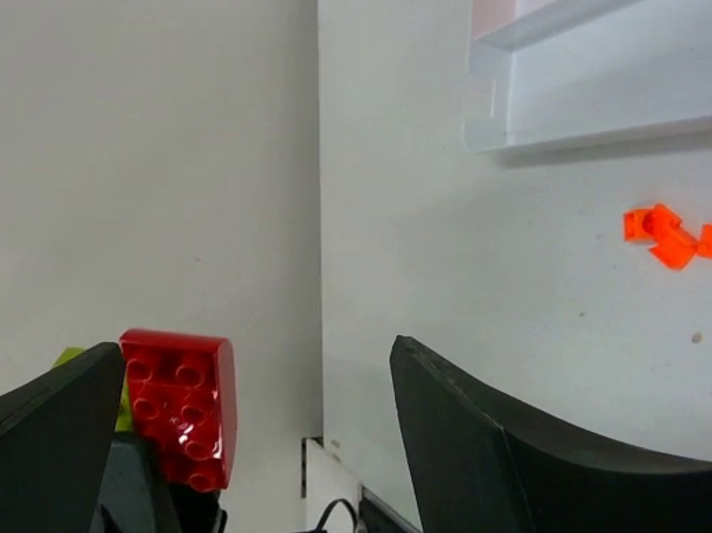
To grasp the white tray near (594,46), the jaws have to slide right.
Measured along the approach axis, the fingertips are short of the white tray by 23 cm.
